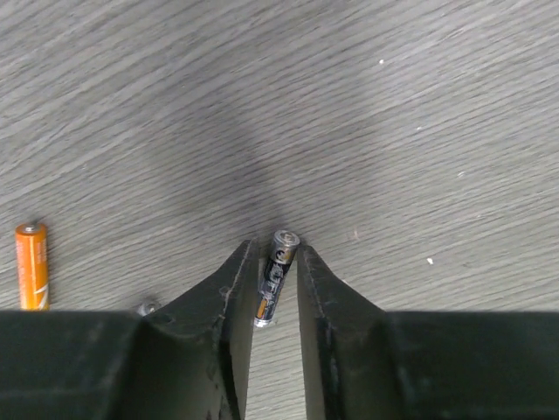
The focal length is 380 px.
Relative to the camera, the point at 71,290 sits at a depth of 7 inches.
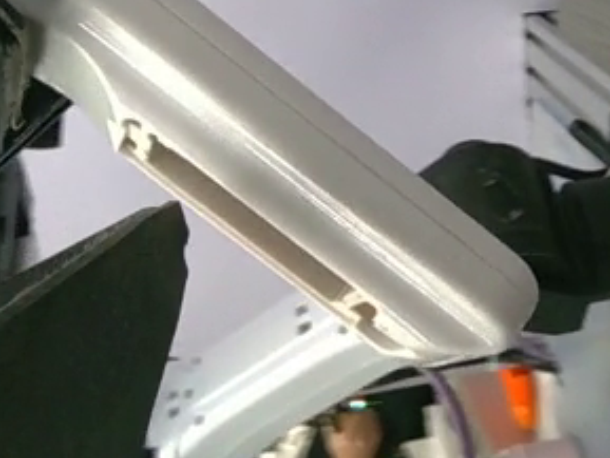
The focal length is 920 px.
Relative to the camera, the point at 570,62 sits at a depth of 24 inches.
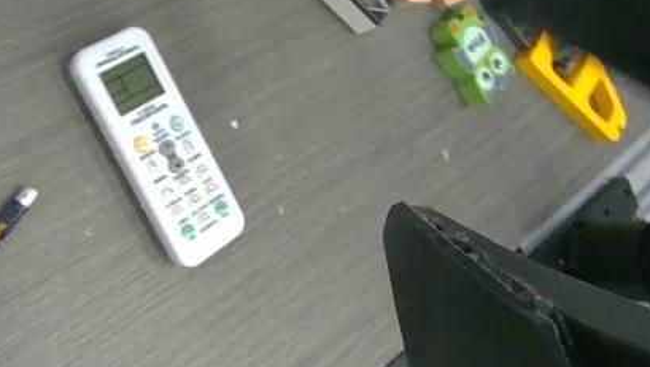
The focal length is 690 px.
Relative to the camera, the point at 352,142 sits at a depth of 19 inches.
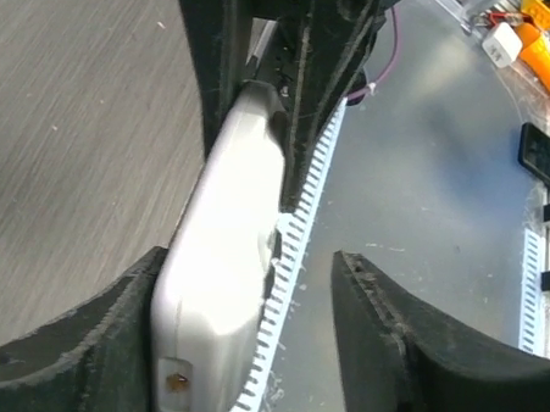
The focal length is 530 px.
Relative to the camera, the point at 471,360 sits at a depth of 3 inches.
